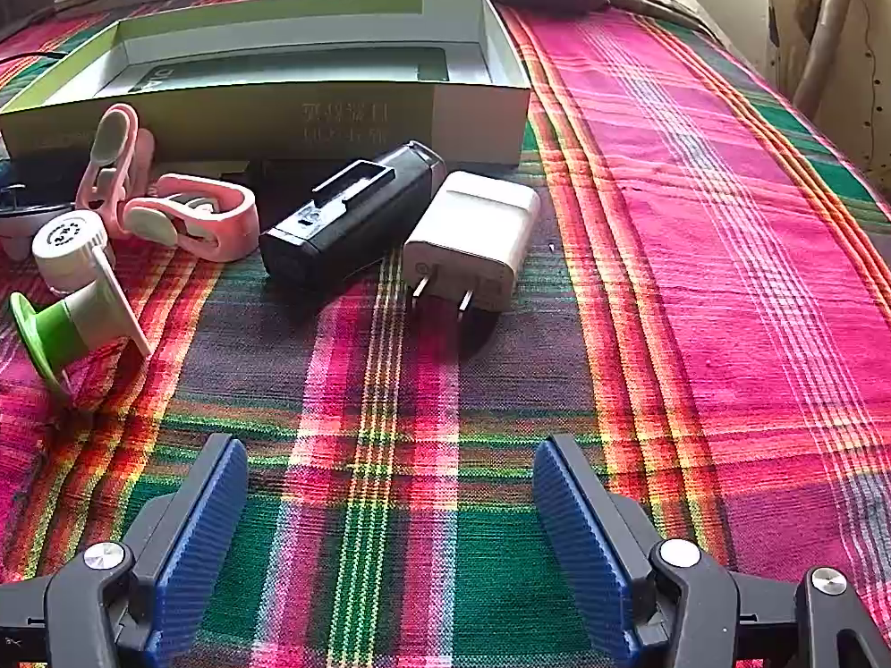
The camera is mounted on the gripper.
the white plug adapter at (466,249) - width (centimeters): 3
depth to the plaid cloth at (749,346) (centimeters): 15
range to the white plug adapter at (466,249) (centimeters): 15
